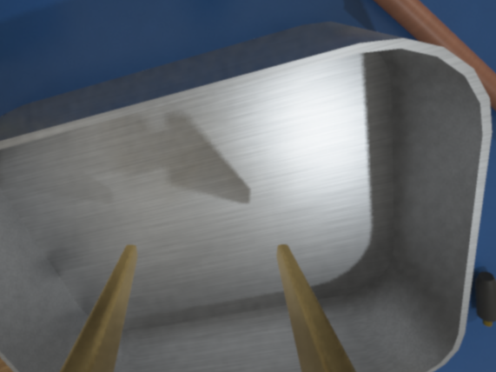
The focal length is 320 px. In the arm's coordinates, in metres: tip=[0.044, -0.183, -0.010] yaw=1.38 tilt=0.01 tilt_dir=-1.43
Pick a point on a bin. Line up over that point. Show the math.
Bin: pixel (221, 211)
Where the gripper would land: (207, 210)
Offset right in the picture ≈ 0.008 m
Offset up in the picture ≈ -0.001 m
Picture right, in the arm's axes = (cos(yaw), sin(yaw)) = (cos(1.38), sin(1.38)) = (0.190, 0.982)
Picture up, in the arm's axes = (-sin(yaw), cos(yaw)) = (-0.982, 0.190)
Move = offset right * picture right + offset up * picture up = 0.008 * (0.190, 0.982) + (-0.001) * (-0.982, 0.190) = (0.003, 0.008) m
Goal = tip + move = (0.044, -0.183) + (0.003, 0.008) = (0.047, -0.175) m
Distance to move = sqrt(0.003^2 + 0.008^2) = 0.009 m
Already lined up (within 0.02 m)? 0.009 < 0.02, so yes
